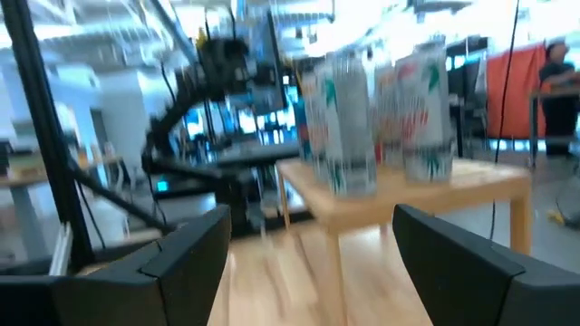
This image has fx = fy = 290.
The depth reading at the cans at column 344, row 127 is 0.32 m.
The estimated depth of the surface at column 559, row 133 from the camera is 3.37 m.
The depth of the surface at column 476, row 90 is 4.35 m.
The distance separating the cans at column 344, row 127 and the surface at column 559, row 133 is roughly 4.37 m.
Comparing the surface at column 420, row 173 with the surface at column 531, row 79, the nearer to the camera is the surface at column 420, row 173.
